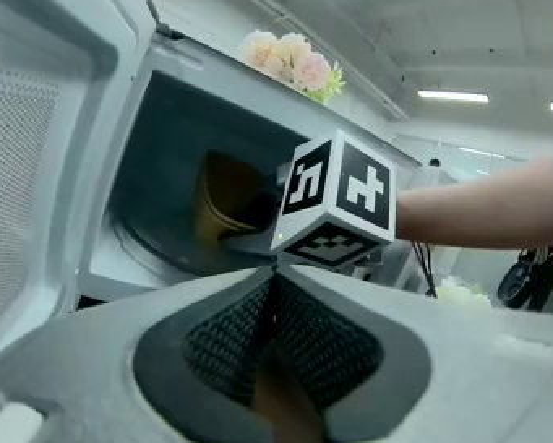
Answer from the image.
**Question:** What is the distance between the camera and pixel (253,86)? Use a full sentence.
**Answer:** The distance from the camera to pixel (253,86) comes out to 0.17 meters.

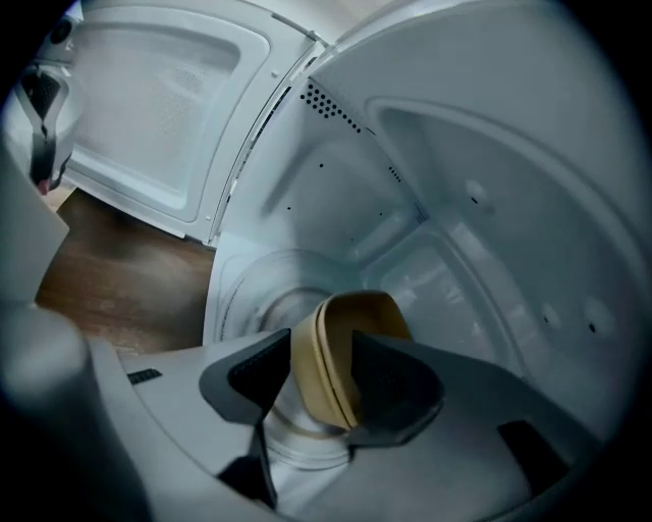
**Question:** What is the distance between the camera and the turntable near (254,296)? Use a full sentence.
**Answer:** The distance from the camera to the turntable near (254,296) comes out to 0.14 meters.

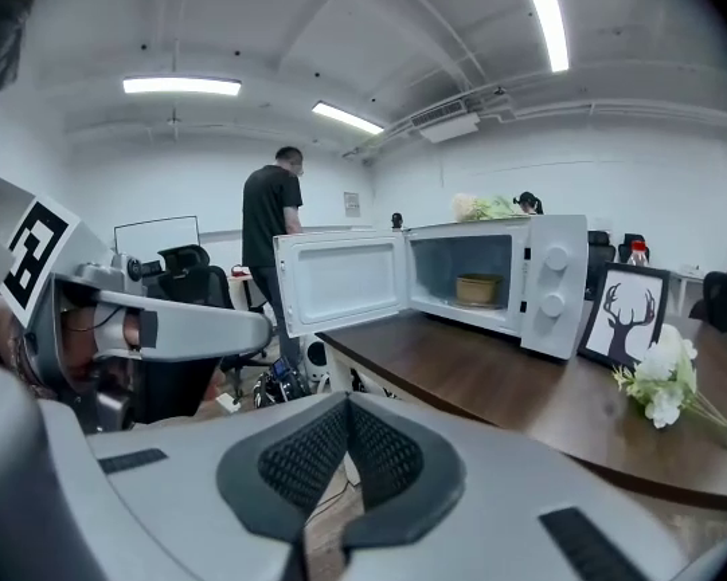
**Question:** What is the distance between the camera and the container near (477,287)? Use a full sentence.
**Answer:** The distance from the camera to the container near (477,287) comes out to 0.50 meters.

